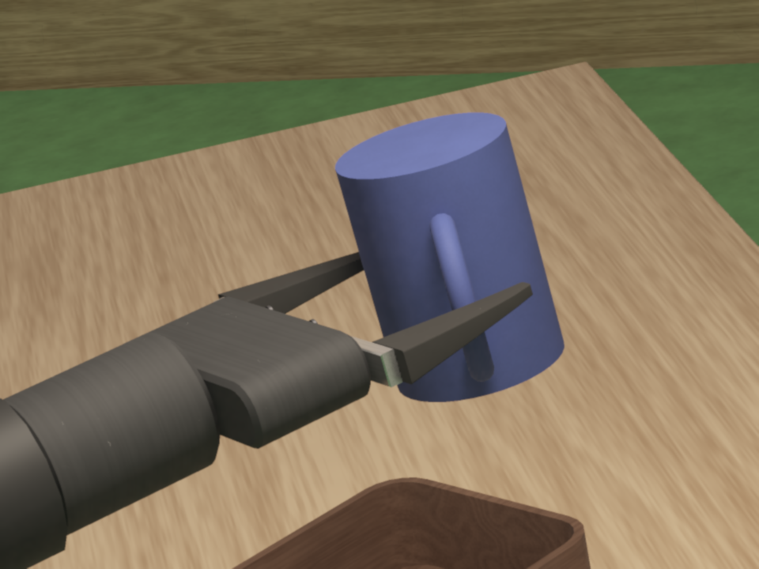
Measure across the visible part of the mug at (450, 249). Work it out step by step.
Physical span ≈ 11.6 cm
Opposite edges: (414, 123), (491, 392)
Span in pixels = √((491 - 414)² + (392 - 123)²) = 280 px
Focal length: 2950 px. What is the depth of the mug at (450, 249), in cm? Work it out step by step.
Depth = focal length · physical span / span in pixels = 2950 · 11.6 / 280 = 122.2 cm
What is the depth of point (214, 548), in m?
1.659
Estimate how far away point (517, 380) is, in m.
1.168
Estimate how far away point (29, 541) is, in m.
1.056
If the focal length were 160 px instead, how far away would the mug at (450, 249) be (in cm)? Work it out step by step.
Depth = focal length · physical span / span in pixels = 160 · 11.6 / 280 = 6.6 cm
